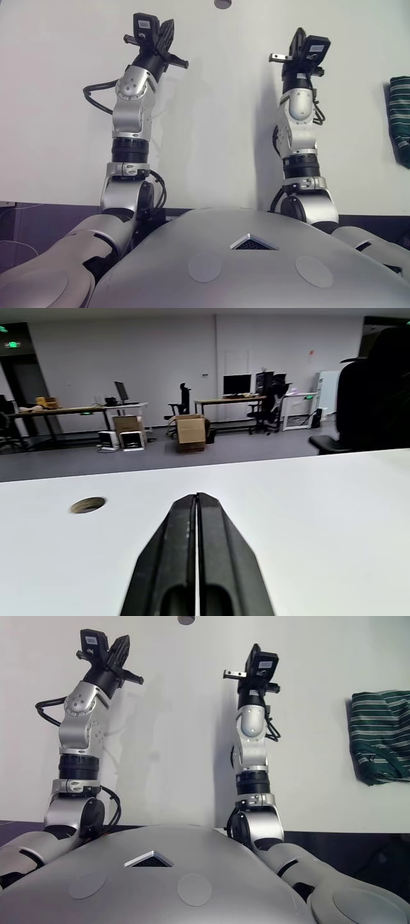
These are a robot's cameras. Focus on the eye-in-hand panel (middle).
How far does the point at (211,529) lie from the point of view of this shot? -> 2.7 inches
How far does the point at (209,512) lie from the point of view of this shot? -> 2.9 inches
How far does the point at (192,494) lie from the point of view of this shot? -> 3.5 inches
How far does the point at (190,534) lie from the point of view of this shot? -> 2.7 inches
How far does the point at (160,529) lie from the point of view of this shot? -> 2.8 inches
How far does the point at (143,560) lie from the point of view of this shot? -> 2.4 inches
